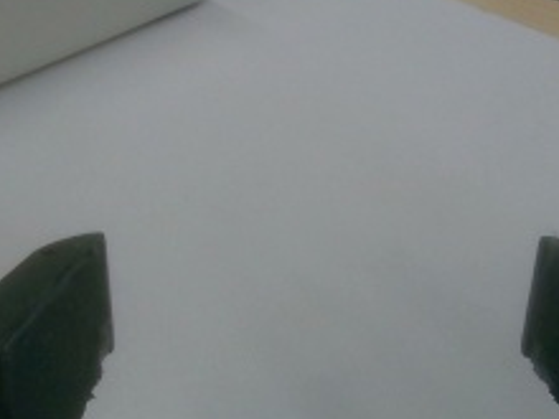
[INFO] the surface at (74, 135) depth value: 314 millimeters
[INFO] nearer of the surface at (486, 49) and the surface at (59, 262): The surface at (59, 262)
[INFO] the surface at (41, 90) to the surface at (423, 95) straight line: 235 millimeters
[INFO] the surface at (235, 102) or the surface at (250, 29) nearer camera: The surface at (235, 102)
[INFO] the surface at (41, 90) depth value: 345 millimeters
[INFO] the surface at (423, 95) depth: 334 millimeters
